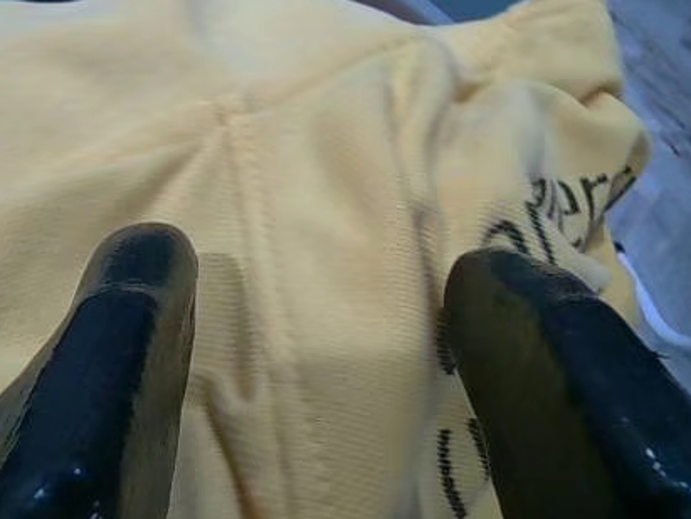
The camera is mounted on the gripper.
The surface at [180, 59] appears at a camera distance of 14.3 cm.
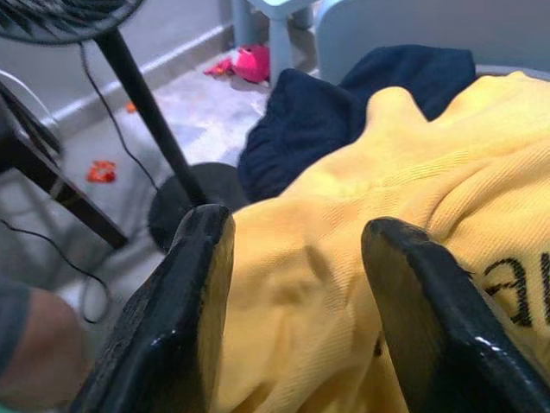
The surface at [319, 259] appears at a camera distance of 12.2 cm.
